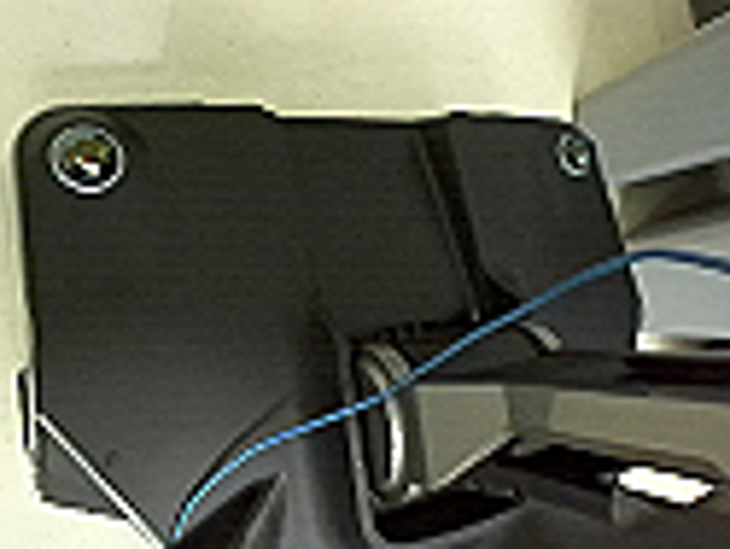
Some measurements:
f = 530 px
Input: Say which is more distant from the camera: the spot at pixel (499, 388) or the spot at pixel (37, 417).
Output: The spot at pixel (37, 417)
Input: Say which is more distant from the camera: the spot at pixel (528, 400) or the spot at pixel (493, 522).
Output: The spot at pixel (493, 522)
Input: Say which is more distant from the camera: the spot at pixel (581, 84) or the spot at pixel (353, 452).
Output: The spot at pixel (581, 84)
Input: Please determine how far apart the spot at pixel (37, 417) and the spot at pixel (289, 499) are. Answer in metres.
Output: 0.195 metres
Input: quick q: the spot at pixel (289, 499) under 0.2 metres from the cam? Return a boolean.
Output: False
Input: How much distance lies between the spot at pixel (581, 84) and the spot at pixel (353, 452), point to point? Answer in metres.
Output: 0.975 metres
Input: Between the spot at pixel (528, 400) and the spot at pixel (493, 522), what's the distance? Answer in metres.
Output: 0.211 metres
